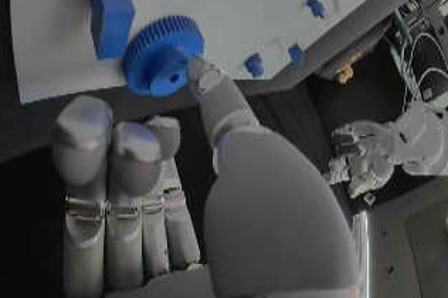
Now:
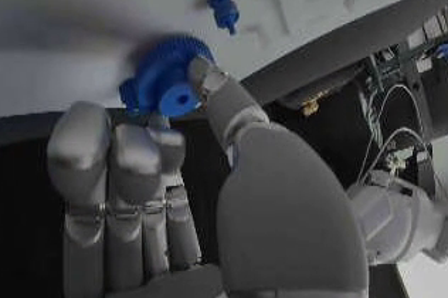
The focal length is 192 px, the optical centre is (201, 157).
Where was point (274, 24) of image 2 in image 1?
[330, 9]
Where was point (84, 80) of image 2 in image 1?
[234, 53]
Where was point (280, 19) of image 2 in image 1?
[334, 5]
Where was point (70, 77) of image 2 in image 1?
[230, 50]
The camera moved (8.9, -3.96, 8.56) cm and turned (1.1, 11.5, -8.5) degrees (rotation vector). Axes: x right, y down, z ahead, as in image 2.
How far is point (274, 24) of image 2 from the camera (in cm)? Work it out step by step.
In image 1: (330, 9)
Lens distortion: too large to triangulate
Depth ≈ 14.2 cm
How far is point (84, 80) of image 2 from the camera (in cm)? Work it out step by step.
In image 1: (234, 53)
Lens distortion: too large to triangulate
Depth ≈ 11.3 cm
